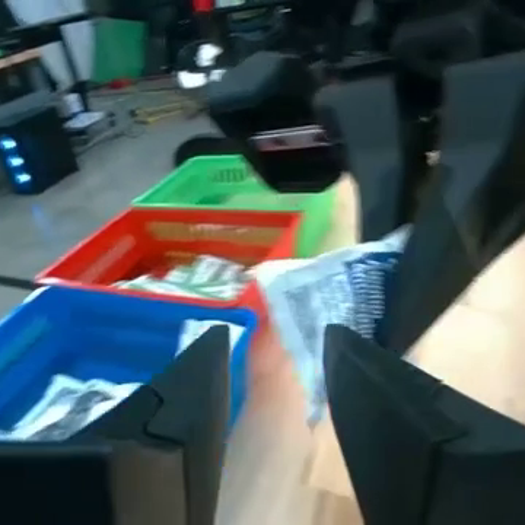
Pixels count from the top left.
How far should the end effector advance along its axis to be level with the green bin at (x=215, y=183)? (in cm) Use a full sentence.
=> To be level with the green bin at (x=215, y=183), the gripper must still advance 37.8 cm.
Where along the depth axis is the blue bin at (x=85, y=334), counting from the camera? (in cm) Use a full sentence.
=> The camera sees the blue bin at (x=85, y=334) at a depth of 31.0 cm.
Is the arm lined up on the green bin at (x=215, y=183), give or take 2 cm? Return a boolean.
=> false
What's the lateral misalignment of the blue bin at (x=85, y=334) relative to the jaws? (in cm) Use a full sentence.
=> To line the gripper up with the blue bin at (x=85, y=334), it needs to move 11.0 cm left.
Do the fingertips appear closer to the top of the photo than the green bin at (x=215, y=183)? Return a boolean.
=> False.
